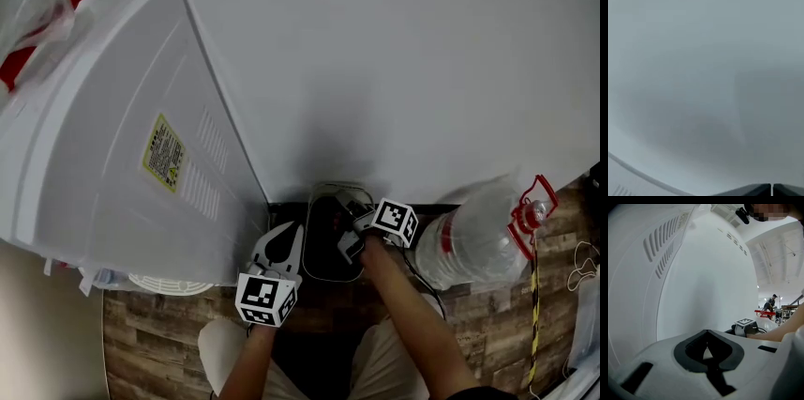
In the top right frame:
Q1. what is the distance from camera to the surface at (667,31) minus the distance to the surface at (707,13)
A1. Close to 0.028 m.

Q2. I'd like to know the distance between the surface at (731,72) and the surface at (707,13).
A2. It's about 0.061 m.

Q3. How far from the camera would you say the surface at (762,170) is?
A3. The surface at (762,170) sits about 0.144 m away.

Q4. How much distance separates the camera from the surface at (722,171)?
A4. It's roughly 0.182 m from the lens.

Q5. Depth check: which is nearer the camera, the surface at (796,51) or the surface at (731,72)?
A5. The surface at (796,51) is in front.

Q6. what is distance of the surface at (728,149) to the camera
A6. About 0.159 m from the camera.

